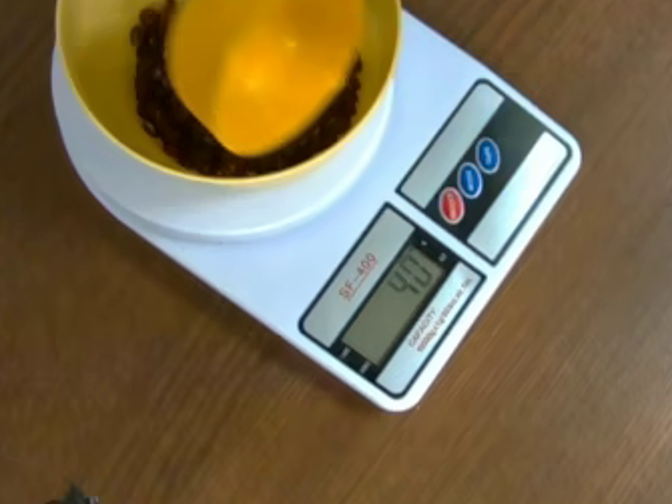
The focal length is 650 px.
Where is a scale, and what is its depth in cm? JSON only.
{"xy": [362, 258], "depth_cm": 28.3}
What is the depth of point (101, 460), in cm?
28.6
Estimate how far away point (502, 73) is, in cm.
32.1
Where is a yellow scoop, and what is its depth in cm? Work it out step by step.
Position in the image: (269, 27)
Edge pixels: (167, 53), (356, 53)
Apparent span = 356 - 167 = 189 px
Physical span ≈ 7.1 cm
Distance from the camera = focal length · physical span / apparent span = 650 · 7.1 / 189 = 24.4 cm
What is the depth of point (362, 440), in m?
0.295
